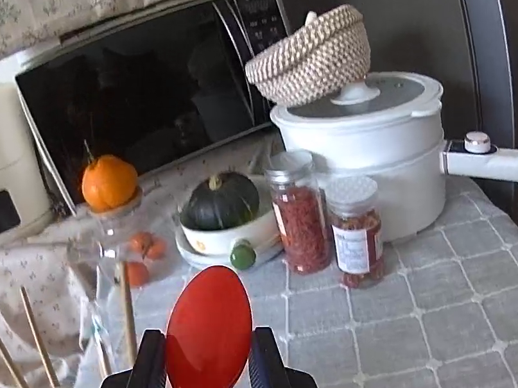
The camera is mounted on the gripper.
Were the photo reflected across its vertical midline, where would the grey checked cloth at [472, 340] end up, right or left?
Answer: left
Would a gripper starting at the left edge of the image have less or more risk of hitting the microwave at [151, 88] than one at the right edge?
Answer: more
